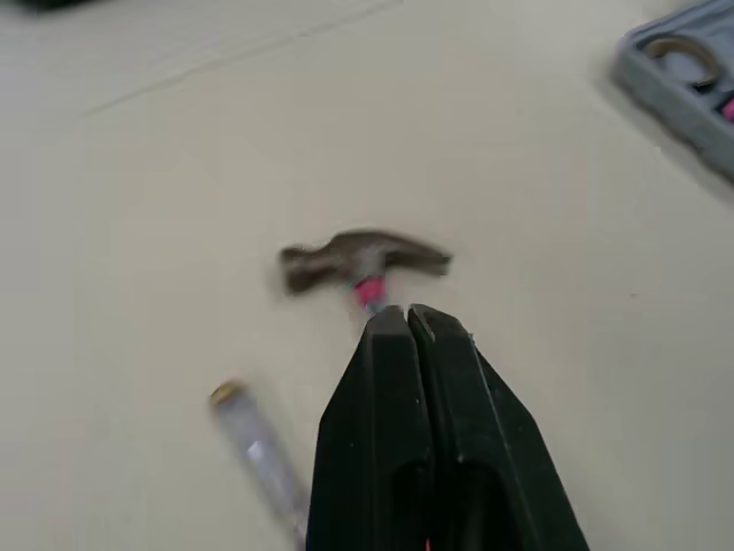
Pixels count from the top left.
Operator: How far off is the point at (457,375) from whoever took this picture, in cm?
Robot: Approx. 6.9cm.
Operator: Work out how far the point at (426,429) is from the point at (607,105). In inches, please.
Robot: Approx. 10.1in.
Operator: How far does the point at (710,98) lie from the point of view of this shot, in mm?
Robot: Approx. 236mm.
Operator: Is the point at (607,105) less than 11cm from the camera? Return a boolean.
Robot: False
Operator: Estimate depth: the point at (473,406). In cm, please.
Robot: Approx. 6.4cm.
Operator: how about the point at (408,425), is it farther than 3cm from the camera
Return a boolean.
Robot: True
